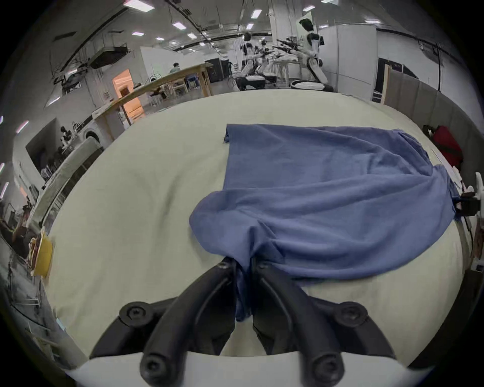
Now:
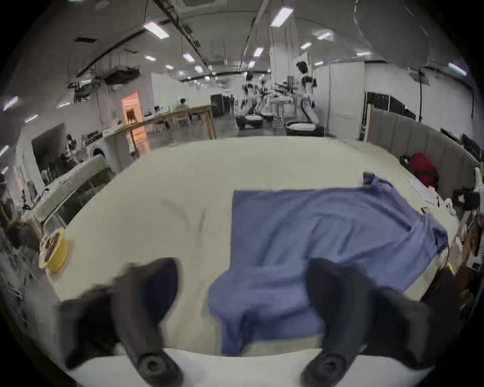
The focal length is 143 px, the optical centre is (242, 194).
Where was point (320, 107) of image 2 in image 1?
[328, 68]
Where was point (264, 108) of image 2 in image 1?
[266, 68]
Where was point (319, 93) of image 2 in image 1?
[326, 55]
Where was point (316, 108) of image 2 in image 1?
[324, 68]
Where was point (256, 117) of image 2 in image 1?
[258, 77]
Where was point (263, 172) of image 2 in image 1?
[266, 122]
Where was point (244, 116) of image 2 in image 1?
[244, 77]
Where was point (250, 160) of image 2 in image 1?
[249, 110]
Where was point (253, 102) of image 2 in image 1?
[253, 63]
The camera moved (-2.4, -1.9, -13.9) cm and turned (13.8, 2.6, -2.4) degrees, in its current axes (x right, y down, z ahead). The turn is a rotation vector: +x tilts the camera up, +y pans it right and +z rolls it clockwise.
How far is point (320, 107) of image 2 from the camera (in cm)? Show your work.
Same point in image 1: (328, 68)
Lens distortion: too large to triangulate
Depth by eye: about 287.9 cm
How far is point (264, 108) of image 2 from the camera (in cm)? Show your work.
Same point in image 1: (266, 68)
Lens distortion: too large to triangulate
Depth by eye: about 427.9 cm
